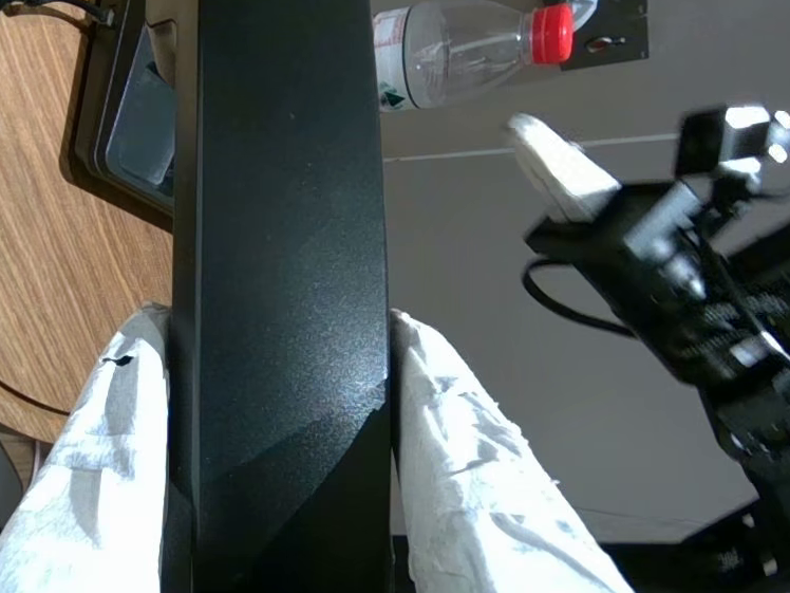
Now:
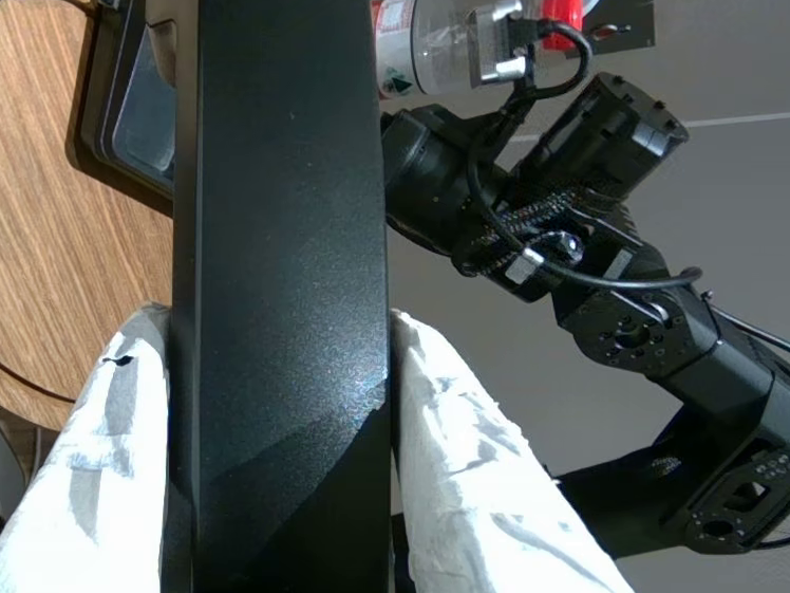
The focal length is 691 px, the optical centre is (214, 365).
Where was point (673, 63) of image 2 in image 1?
[665, 74]
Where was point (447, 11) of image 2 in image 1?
[439, 26]
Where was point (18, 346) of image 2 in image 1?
[12, 359]
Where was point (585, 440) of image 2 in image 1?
[583, 449]
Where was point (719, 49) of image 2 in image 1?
[713, 60]
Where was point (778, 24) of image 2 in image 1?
[771, 37]
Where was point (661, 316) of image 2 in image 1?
moved
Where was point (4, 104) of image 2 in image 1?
out of view
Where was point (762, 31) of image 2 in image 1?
[754, 43]
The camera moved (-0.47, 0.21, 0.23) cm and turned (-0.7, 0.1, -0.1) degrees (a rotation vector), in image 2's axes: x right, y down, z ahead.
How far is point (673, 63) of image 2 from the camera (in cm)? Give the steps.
Same point in image 1: (665, 74)
Lens distortion: small
Corrected for the turn = (665, 74) rotated by (0.7, -0.1, 0.1) degrees = (666, 65)
Disparity in x = 666 − 673 = -7 px, too small to triangulate
Depth ≈ 81.9 cm
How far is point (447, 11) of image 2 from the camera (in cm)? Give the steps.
Same point in image 1: (439, 26)
Lens distortion: small
Corrected for the turn = (439, 26) rotated by (0.7, -0.1, 0.1) degrees = (440, 16)
Disparity in x = 440 − 447 = -7 px, too small to triangulate
Depth ≈ 42.3 cm
